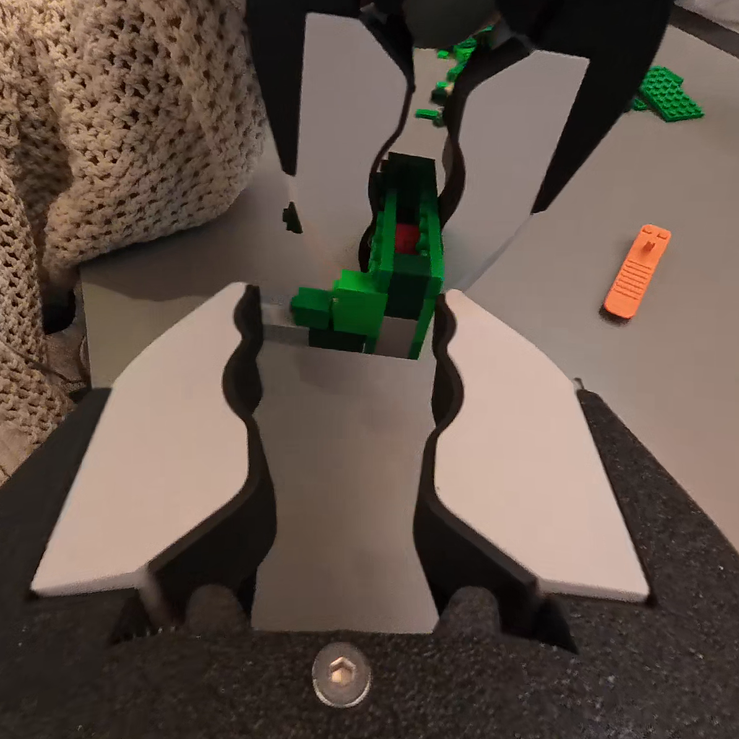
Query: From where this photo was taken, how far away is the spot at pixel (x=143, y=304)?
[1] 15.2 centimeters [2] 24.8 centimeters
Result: 2
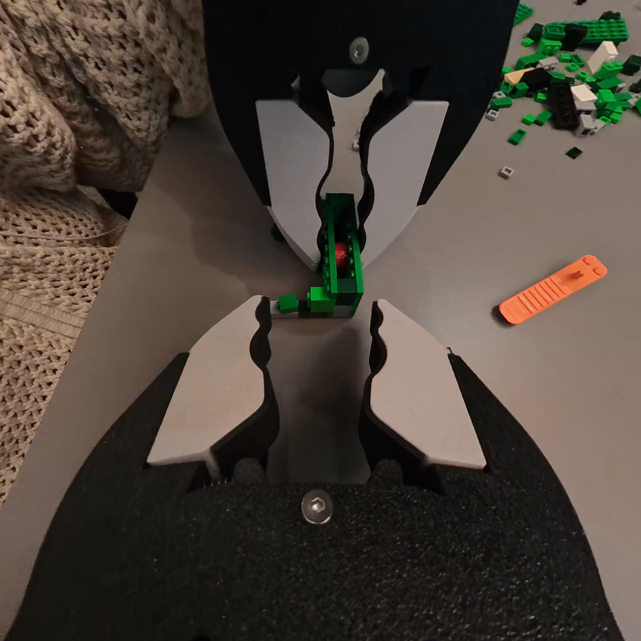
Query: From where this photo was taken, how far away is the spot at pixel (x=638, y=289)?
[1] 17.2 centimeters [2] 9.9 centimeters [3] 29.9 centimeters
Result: 1
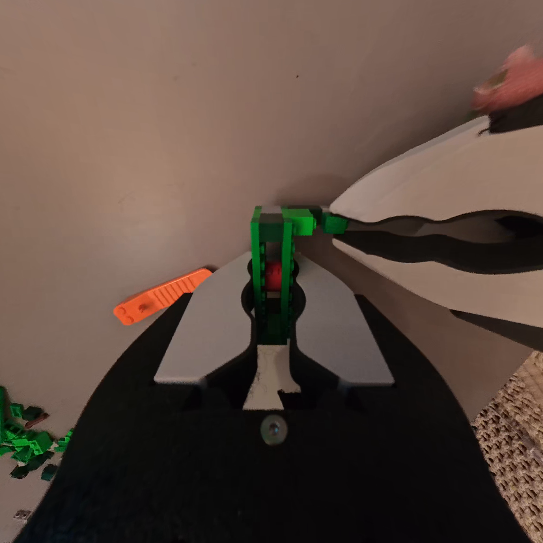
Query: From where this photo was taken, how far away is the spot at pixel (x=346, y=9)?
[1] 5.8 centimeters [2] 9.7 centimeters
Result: 2
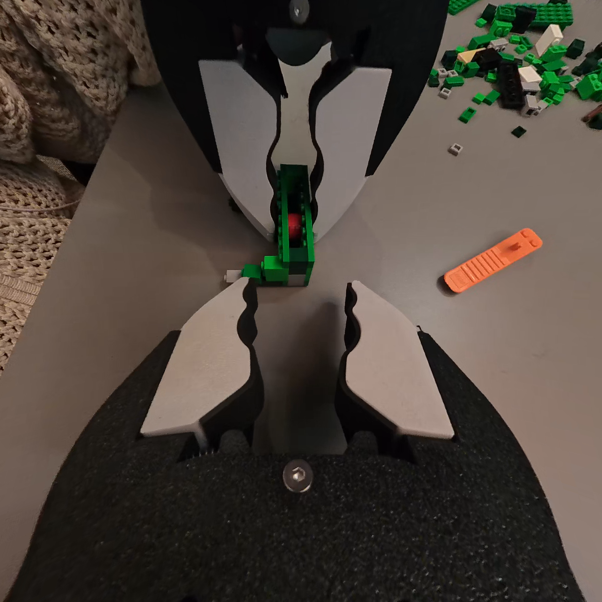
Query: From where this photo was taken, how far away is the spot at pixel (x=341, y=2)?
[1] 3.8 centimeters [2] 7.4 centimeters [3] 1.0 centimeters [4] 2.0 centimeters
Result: 2
